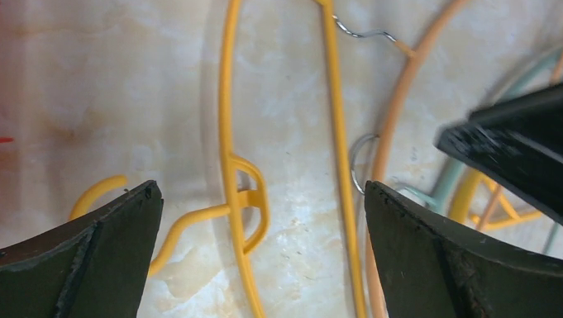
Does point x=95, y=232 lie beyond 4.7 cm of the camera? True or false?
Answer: true
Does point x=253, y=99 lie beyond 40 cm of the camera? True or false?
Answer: false
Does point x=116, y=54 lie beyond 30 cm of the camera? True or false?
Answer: false
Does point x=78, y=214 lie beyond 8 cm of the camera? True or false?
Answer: true
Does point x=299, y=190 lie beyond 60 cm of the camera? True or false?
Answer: false
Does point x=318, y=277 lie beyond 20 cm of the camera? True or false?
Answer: true
